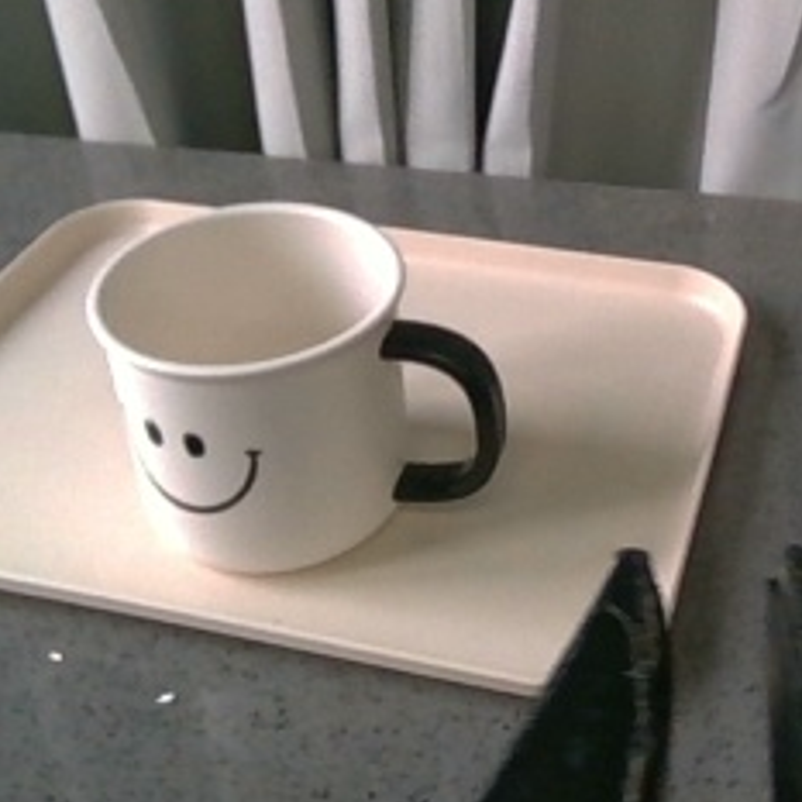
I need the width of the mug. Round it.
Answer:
10 centimetres
